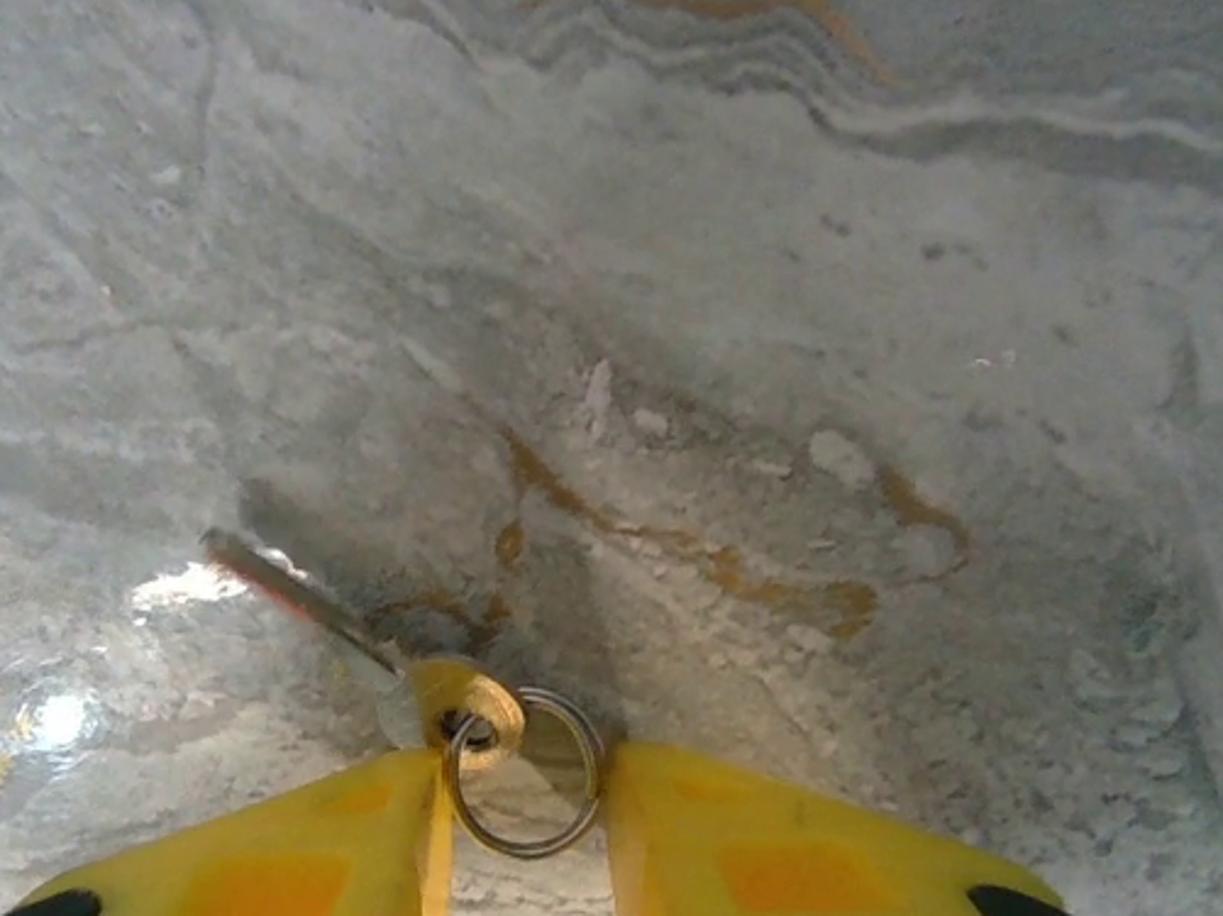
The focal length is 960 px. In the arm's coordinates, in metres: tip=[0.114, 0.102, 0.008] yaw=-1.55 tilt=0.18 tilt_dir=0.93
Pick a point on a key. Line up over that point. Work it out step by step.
Key: at (425, 697)
Where the gripper would land: (534, 787)
Gap right in the picture: about -0.011 m
Gap up in the picture: about 0.011 m
Picture right, in the arm's axes = (cos(yaw), sin(yaw)) = (cos(-1.55), sin(-1.55)) = (0.021, -1.000)
Picture up, in the arm's axes = (-sin(yaw), cos(yaw)) = (1.000, 0.021)
Move = gap right * picture right + gap up * picture up = -0.011 * (0.021, -1.000) + 0.011 * (1.000, 0.021) = (0.011, 0.011) m
New position = tip + move = (0.114, 0.102) + (0.011, 0.011) = (0.125, 0.113) m
Distance to move = sqrt(0.011^2 + 0.011^2) = 0.016 m
Lined up before the move (within 0.02 m)? 0.016 < 0.02, so yes
